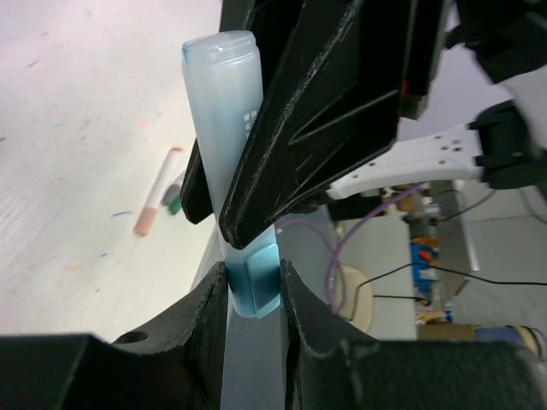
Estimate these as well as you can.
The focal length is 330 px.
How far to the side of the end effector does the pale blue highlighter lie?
0.7 cm left.
